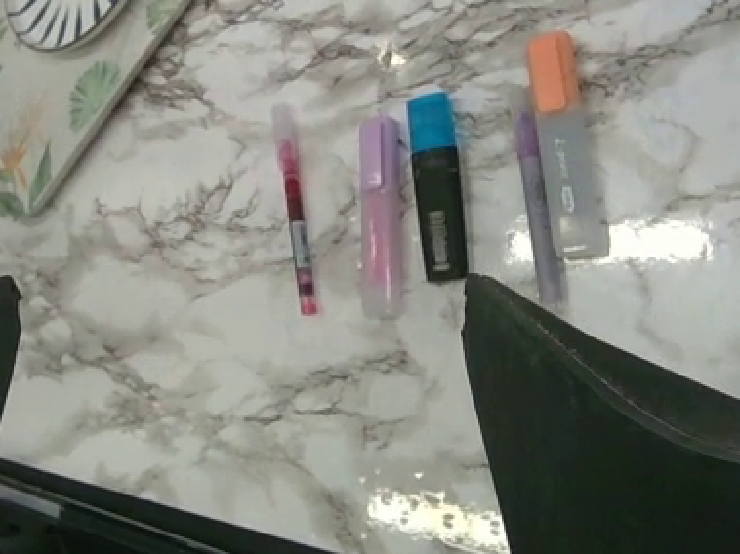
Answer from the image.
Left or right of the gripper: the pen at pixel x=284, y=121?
right
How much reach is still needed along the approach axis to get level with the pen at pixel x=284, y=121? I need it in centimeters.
around 29.3 cm
